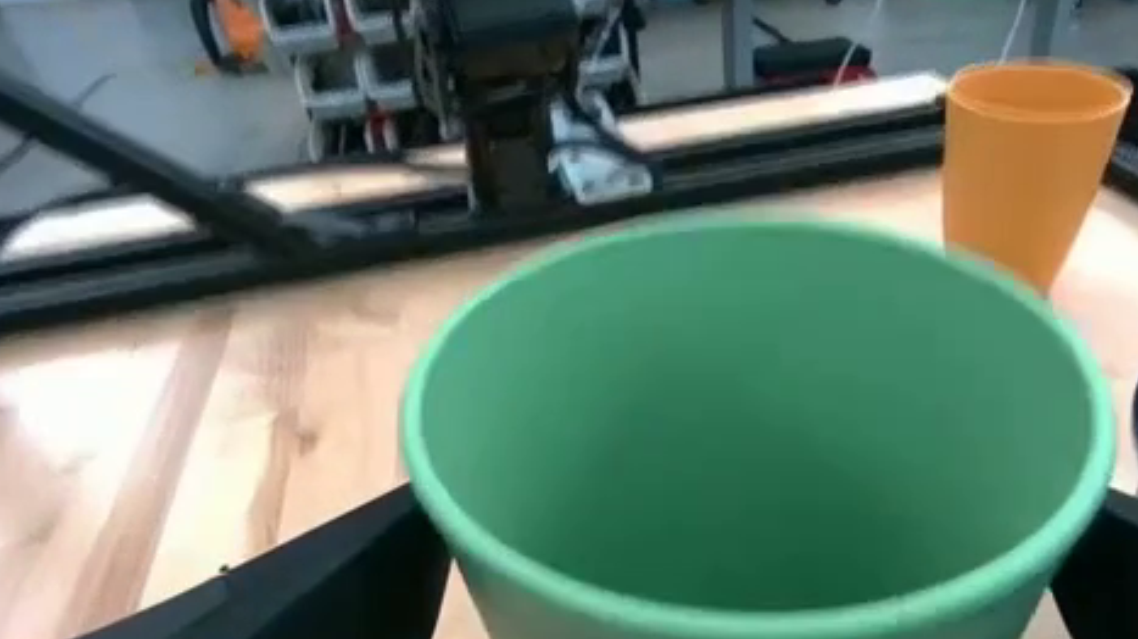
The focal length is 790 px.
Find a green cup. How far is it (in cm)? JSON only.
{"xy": [763, 479], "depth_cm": 15.3}
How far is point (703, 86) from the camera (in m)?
2.973
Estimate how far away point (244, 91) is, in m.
3.444
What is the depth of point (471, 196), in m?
0.499
